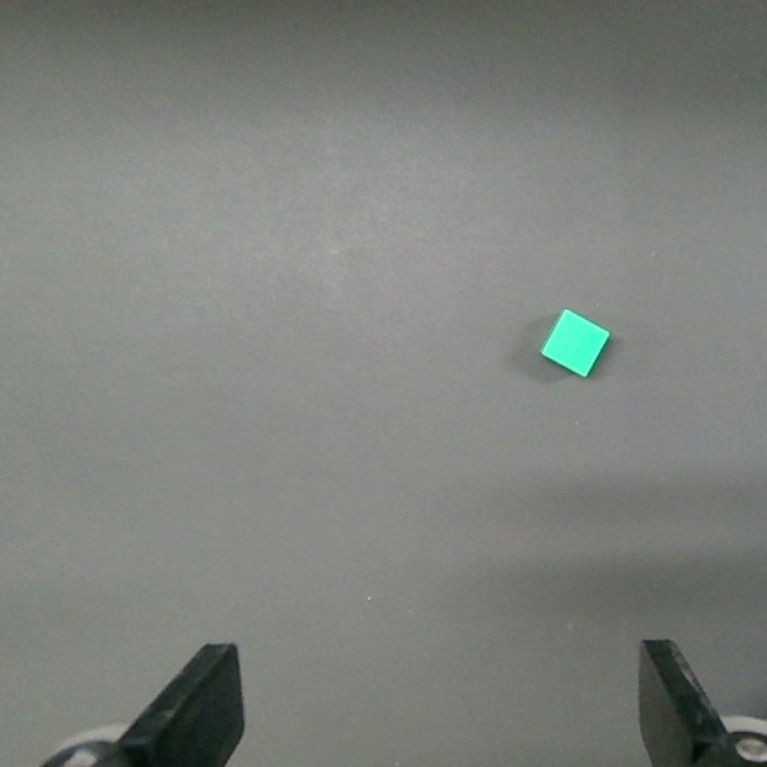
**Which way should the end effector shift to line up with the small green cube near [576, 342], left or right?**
right

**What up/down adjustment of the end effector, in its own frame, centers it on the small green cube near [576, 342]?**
0.096 meters up

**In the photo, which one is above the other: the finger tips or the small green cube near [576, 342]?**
the small green cube near [576, 342]

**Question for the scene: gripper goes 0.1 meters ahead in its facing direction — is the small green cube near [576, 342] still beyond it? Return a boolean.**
true

